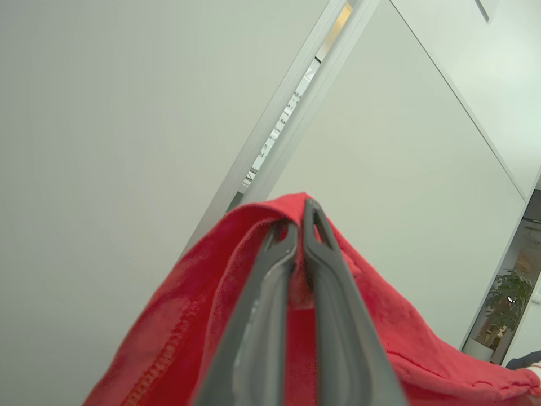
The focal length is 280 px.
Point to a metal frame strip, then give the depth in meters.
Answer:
[301, 117], 0.506 meters

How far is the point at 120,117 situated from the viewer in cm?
39.1

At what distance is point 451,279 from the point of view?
2.665 feet

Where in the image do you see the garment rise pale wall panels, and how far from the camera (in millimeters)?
(71, 141), 373 millimeters

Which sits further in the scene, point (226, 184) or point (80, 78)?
point (226, 184)

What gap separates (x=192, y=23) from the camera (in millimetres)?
405

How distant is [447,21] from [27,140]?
851mm

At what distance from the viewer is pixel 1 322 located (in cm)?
37.6

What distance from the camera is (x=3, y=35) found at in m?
0.322

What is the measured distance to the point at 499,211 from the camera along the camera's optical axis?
0.860m

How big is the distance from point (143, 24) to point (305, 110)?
0.931 ft

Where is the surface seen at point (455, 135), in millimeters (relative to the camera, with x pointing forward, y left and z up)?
(701, -502, 185)

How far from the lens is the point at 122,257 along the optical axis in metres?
0.425

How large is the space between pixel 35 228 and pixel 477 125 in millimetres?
994

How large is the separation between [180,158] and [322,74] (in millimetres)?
305

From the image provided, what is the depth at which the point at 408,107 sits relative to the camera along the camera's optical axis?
0.614 metres

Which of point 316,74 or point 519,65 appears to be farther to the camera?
point 519,65

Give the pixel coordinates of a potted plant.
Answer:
[504, 299]

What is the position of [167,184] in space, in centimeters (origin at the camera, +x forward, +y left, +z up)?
(43.3, 15.8, 2.9)
